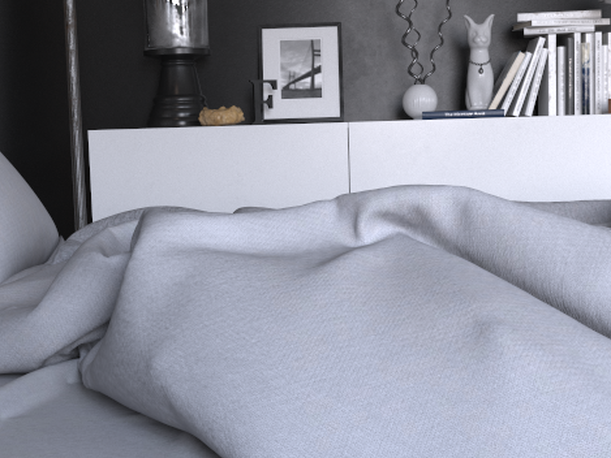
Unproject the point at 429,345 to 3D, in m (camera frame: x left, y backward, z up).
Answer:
(-0.11, -1.06, -0.11)

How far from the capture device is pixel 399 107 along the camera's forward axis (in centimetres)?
474

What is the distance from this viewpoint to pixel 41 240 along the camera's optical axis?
2219mm

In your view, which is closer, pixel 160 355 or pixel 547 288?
pixel 160 355

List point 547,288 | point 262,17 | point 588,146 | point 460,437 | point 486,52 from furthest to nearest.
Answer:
point 262,17
point 486,52
point 588,146
point 547,288
point 460,437

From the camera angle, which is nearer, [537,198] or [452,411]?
[452,411]

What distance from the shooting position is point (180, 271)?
1190 mm

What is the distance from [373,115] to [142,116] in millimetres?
948

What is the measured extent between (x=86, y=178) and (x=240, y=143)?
96 cm

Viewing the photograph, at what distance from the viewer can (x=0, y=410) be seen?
124cm

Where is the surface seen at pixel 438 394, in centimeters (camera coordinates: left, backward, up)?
(-12, -101, -15)

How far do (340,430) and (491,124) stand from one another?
320 cm

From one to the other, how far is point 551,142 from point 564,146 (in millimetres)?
48

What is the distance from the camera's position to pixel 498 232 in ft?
4.08

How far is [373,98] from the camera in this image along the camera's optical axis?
4.73 metres

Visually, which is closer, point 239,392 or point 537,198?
point 239,392

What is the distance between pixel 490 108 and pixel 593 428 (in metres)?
3.50

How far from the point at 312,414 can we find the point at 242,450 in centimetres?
7

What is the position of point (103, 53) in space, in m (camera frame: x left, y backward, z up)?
(0.83, -4.74, 0.72)

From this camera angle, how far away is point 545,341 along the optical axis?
41.4 inches

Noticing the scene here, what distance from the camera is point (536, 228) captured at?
1223mm

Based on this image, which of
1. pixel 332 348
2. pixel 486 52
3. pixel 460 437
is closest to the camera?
pixel 460 437

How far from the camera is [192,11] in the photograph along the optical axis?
175 inches
